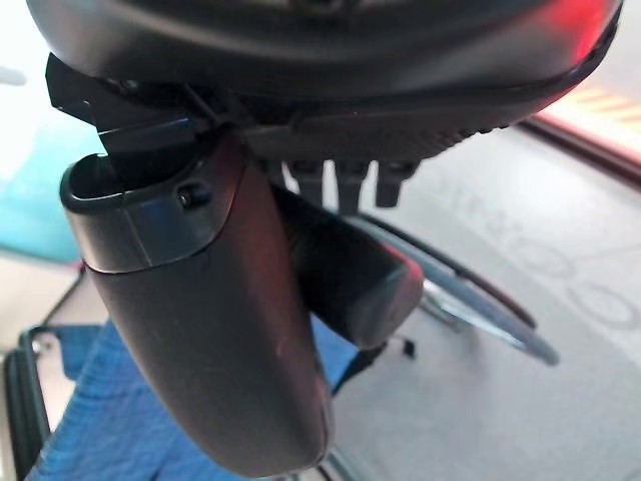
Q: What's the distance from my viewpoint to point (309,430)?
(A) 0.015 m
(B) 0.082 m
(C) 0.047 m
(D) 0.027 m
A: B
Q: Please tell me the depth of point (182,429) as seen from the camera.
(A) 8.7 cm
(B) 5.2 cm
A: A
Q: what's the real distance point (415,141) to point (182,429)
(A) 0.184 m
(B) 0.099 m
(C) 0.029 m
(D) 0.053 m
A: B
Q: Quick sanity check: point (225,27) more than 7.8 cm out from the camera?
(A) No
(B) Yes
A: A
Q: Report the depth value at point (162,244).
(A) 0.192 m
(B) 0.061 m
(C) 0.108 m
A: B
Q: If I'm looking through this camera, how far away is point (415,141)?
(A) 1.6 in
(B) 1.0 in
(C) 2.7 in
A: C
